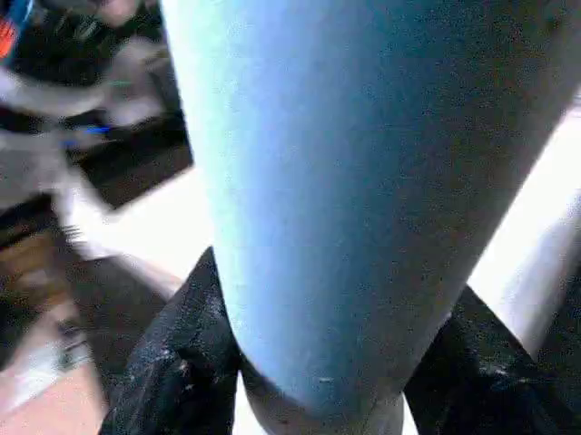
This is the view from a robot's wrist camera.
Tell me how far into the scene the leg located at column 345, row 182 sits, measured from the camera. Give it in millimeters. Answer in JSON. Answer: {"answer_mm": 38}
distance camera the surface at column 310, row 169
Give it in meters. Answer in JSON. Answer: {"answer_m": 0.038}
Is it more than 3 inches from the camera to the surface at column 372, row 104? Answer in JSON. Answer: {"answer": false}
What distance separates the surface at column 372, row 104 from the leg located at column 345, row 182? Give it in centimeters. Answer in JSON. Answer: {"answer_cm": 0.9}
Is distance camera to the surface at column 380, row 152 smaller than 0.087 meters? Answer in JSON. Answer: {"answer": true}
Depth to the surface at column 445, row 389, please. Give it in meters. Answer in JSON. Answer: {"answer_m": 0.070}
